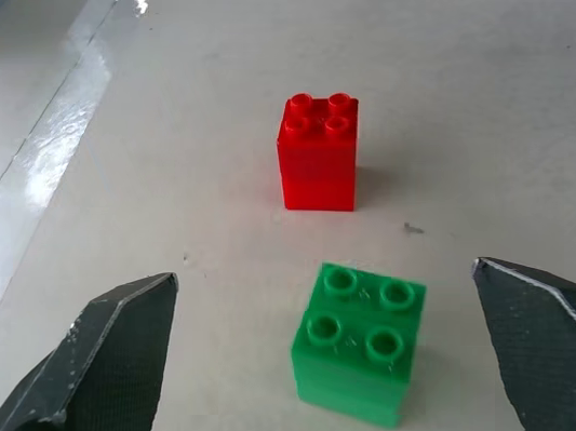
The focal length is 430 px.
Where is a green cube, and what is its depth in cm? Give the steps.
Pixel: (358, 344)
Edges: (299, 329), (413, 358)
Span in the image = sqrt((413 - 299)^2 + (358 - 329)^2) = 118 px
Physical span ≈ 3.1 cm
Distance = focal length * physical span / span in the image = 430 * 3.1 / 118 = 11.3 cm
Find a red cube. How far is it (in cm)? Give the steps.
Pixel: (320, 151)
Edges: (315, 210), (318, 99)
Span in the image = sqrt((318 - 315)^2 + (210 - 99)^2) = 111 px
Physical span ≈ 4.6 cm
Distance = focal length * physical span / span in the image = 430 * 4.6 / 111 = 17.8 cm
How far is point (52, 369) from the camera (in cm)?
6.2
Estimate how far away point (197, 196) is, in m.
0.203
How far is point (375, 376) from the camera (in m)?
0.109
